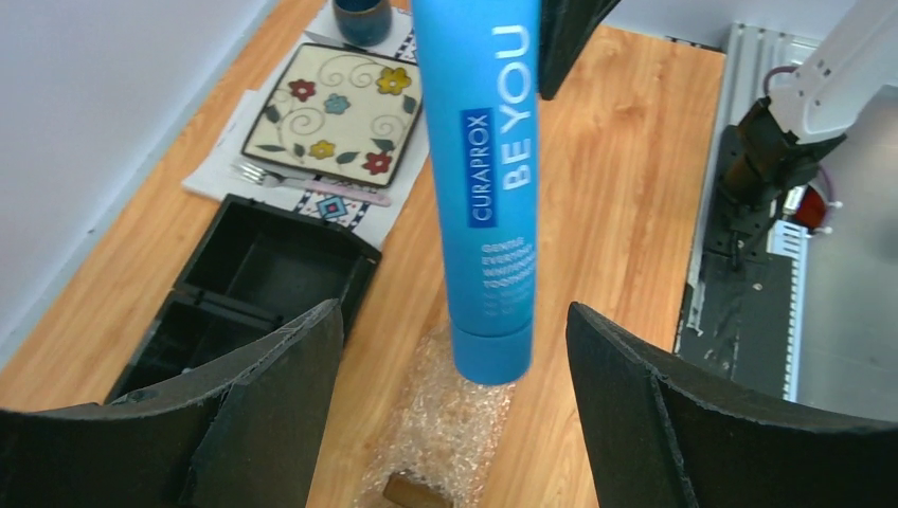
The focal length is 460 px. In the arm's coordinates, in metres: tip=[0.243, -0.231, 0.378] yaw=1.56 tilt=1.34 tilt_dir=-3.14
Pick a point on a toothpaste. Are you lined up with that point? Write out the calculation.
Toothpaste: at (489, 180)
Where the gripper would land if it went straight down: (453, 311)
Gap right in the picture ≈ 0.012 m
Gap up in the picture ≈ 0.022 m
Picture right, in the arm's axes = (cos(yaw), sin(yaw)) = (cos(1.56), sin(1.56)) = (0.011, 1.000)
Picture up, in the arm's axes = (-sin(yaw), cos(yaw)) = (-1.000, 0.011)
Move = gap right · picture right + gap up · picture up = 0.012 · (0.011, 1.000) + 0.022 · (-1.000, 0.011) = (-0.022, 0.012) m
Target = tip + move = (0.243, -0.231) + (-0.022, 0.012) = (0.221, -0.219) m
Length of the move = √((-0.022)² + 0.012²) = 0.025 m
Lined up (within 0.02 m)? 0.025 ≥ 0.02, so no
